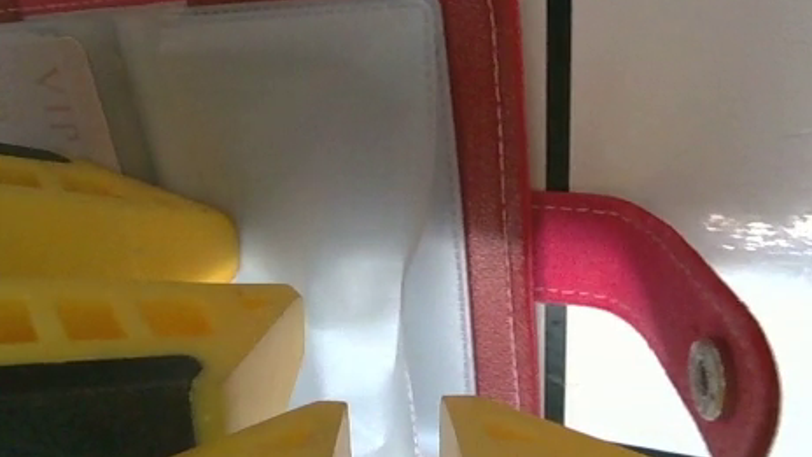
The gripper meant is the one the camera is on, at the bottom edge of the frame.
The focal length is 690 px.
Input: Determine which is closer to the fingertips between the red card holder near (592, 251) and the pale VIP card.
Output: The red card holder.
